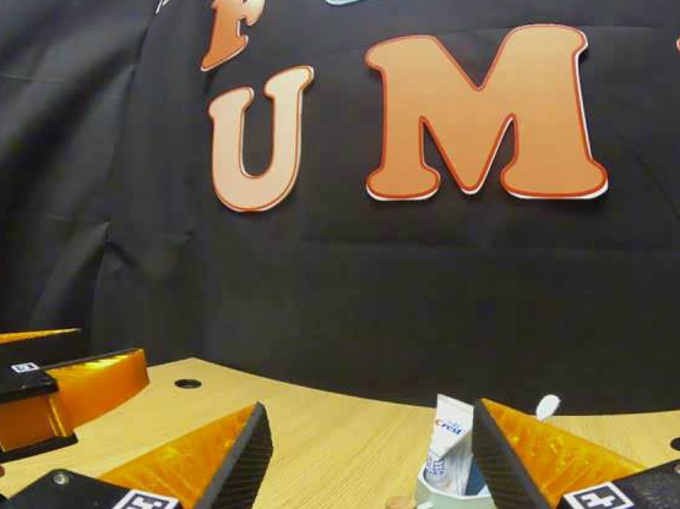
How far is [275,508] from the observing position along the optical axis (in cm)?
34.1

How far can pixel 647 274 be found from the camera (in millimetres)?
419

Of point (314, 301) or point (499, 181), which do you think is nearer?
point (499, 181)

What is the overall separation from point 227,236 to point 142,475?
721 mm

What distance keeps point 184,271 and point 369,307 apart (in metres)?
0.442

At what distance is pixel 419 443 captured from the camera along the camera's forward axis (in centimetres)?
49.3

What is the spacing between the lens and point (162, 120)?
832 millimetres

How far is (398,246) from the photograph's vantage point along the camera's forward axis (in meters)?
0.600

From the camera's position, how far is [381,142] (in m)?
0.593

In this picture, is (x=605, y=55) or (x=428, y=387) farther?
(x=428, y=387)

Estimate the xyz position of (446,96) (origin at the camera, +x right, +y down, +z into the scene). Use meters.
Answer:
(0.157, -0.268, 0.528)

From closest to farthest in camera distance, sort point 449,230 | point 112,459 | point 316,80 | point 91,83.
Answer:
point 112,459, point 449,230, point 316,80, point 91,83

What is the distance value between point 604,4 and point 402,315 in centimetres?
67.5

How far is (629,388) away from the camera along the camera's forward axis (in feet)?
1.458

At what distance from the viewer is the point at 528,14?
17.81 inches

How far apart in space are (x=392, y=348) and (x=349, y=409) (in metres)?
0.144

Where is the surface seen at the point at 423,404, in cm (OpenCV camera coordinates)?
(13.8, 29.1, 61.4)

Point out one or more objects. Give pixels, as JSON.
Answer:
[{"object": "toothpaste tube", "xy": [449, 445]}]
